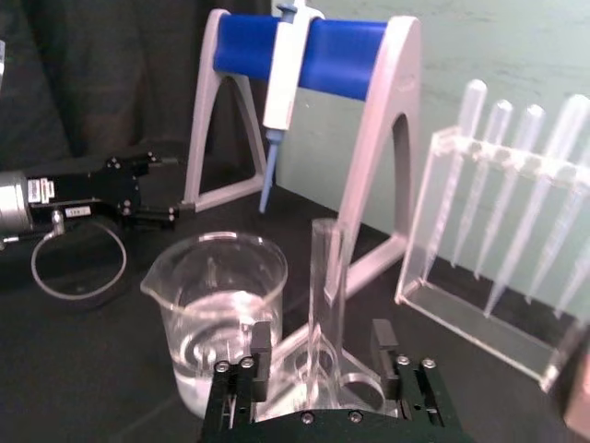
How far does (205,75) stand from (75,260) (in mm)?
294

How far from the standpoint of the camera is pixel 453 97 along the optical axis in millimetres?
682

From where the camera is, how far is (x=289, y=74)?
1.204 feet

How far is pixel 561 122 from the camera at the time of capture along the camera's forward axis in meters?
0.255

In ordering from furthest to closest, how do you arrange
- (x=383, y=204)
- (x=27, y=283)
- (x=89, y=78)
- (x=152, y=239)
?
1. (x=383, y=204)
2. (x=89, y=78)
3. (x=152, y=239)
4. (x=27, y=283)

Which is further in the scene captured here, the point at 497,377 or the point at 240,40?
the point at 240,40

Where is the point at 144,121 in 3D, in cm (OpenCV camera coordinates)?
(-33.8, -22.7, 81.4)

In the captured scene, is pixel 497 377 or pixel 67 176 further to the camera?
pixel 67 176

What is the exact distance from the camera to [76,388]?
0.306 meters

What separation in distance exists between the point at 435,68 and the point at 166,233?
57.0 centimetres

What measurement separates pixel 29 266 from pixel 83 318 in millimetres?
131

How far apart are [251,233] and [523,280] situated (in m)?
0.561

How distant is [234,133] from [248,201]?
0.459m

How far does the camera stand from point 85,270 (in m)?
0.431

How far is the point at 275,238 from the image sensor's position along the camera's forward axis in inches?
20.46

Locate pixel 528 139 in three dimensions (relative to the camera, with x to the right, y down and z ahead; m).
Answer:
(0.182, -0.064, 0.280)

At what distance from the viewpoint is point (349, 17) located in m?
0.763

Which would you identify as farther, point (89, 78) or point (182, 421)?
point (89, 78)

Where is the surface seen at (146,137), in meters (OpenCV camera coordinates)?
(-0.342, -0.196, 0.833)

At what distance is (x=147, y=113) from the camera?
2.663 feet

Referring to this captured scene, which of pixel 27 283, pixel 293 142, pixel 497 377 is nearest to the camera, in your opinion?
pixel 497 377

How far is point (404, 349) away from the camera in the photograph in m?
0.347

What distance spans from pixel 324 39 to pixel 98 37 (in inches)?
21.43
